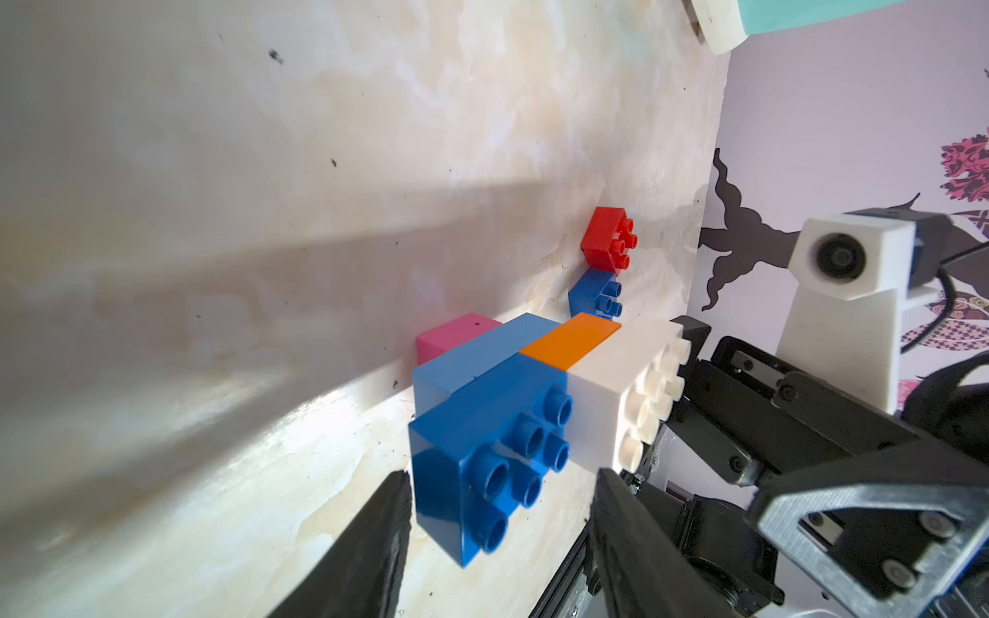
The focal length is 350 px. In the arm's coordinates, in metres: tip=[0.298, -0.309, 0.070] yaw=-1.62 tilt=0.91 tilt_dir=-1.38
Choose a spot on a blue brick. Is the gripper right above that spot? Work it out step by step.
Blue brick: pixel (489, 443)
Spot straight below the gripper: (497, 492)
Offset right in the picture ≈ -0.005 m
Offset up in the picture ≈ 0.018 m
Picture right, in the arm's axes = (cos(yaw), sin(yaw)) = (cos(-1.62), sin(-1.62)) = (-0.049, -0.999)
Picture up, in the arm's axes = (-sin(yaw), cos(yaw)) = (0.999, -0.049)
Move = offset right × picture right + offset up × picture up = -0.005 × (-0.049, -0.999) + 0.018 × (0.999, -0.049) = (0.018, 0.004) m
New position = tip + move = (0.298, -0.309) + (0.018, 0.004) = (0.316, -0.305) m
Length of the move = √(0.018² + 0.004²) = 0.018 m
Lined up (within 0.02 m)? 0.018 < 0.02, so yes
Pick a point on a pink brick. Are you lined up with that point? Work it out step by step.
Pink brick: pixel (469, 327)
Spot straight below the gripper: (497, 492)
Offset right in the picture ≈ 0.036 m (measured in the arm's xy plane; from this camera angle, the point appears left of the landing spot)
Offset up in the picture ≈ 0.025 m
Picture right, in the arm's axes = (cos(yaw), sin(yaw)) = (cos(-1.62), sin(-1.62)) = (-0.049, -0.999)
Picture up, in the arm's axes = (-sin(yaw), cos(yaw)) = (0.999, -0.049)
Move = offset right × picture right + offset up × picture up = 0.036 × (-0.049, -0.999) + 0.025 × (0.999, -0.049) = (0.023, -0.037) m
New position = tip + move = (0.298, -0.309) + (0.023, -0.037) = (0.321, -0.346) m
Length of the move = √(0.023² + (-0.037)²) = 0.044 m
Lined up (within 0.02 m)? 0.044 ≥ 0.02, so no
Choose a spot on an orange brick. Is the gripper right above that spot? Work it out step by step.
Orange brick: pixel (564, 346)
Spot straight below the gripper: (497, 492)
Offset right in the picture ≈ 0.045 m
Offset up in the picture ≈ 0.024 m
Picture right, in the arm's axes = (cos(yaw), sin(yaw)) = (cos(-1.62), sin(-1.62)) = (-0.049, -0.999)
Picture up, in the arm's axes = (-sin(yaw), cos(yaw)) = (0.999, -0.049)
Move = offset right × picture right + offset up × picture up = 0.045 × (-0.049, -0.999) + 0.024 × (0.999, -0.049) = (0.022, -0.046) m
New position = tip + move = (0.298, -0.309) + (0.022, -0.046) = (0.320, -0.355) m
Length of the move = √(0.022² + (-0.046)²) = 0.051 m
Lined up (within 0.02 m)? 0.051 ≥ 0.02, so no
